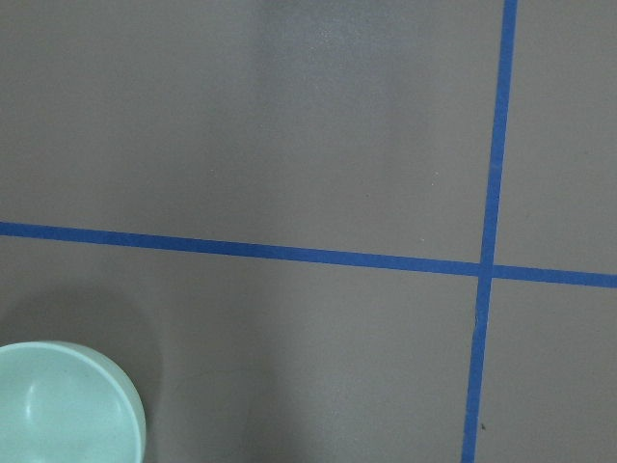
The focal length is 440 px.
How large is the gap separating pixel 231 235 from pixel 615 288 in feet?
0.967

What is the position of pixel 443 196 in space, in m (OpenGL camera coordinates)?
(0.102, 0.025, -0.336)

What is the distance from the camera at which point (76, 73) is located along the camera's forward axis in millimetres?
333

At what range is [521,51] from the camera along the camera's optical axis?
33.4 cm

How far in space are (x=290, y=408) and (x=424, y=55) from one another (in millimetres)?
285

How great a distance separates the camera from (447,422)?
33.9 centimetres

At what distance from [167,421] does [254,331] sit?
95mm

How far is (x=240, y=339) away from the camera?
337 mm

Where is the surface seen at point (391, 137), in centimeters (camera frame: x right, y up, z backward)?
(6.3, 7.0, -33.5)

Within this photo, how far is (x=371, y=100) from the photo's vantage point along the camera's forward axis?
334 mm

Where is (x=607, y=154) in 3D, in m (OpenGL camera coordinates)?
(0.226, 0.057, -0.335)

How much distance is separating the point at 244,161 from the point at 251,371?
0.159m

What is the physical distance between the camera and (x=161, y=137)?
33.4 cm

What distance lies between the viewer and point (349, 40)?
0.333 meters

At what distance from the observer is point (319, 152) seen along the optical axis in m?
0.335

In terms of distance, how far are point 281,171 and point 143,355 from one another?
0.174m

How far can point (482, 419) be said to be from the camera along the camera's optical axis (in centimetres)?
33.9

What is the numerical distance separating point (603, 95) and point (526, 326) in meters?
0.184
